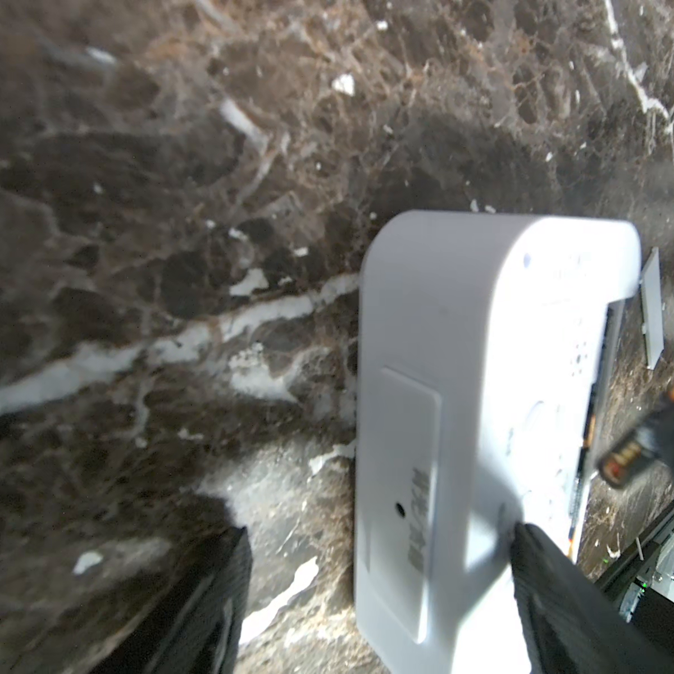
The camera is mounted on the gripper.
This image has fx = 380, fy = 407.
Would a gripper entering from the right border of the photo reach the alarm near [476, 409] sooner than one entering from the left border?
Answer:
yes
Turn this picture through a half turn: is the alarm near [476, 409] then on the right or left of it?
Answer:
left
